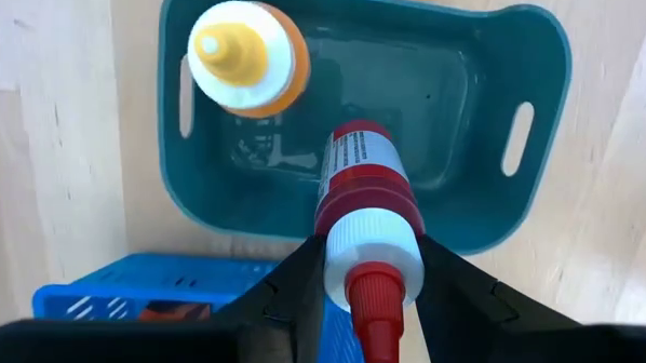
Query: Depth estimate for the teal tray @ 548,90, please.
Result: 14.1 cm
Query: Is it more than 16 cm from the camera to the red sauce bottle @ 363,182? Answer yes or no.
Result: No
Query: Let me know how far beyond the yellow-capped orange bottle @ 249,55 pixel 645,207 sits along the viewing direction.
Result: 13.3 cm
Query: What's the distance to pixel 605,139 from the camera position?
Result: 20.3 cm
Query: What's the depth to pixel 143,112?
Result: 19.0 cm
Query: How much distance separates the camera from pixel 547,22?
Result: 12.8 cm
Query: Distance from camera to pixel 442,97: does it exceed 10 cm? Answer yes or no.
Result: Yes
